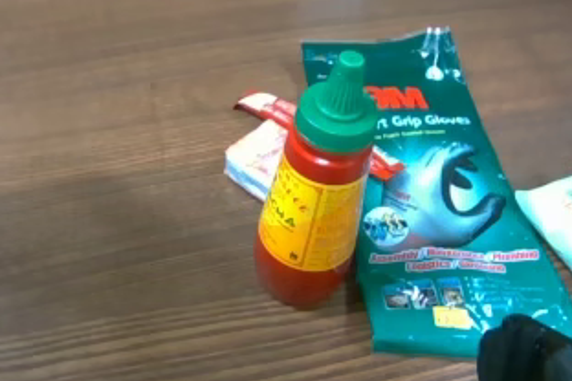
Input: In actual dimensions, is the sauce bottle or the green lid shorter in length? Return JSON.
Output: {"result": "green lid"}
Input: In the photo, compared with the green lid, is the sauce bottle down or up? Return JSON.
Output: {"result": "down"}
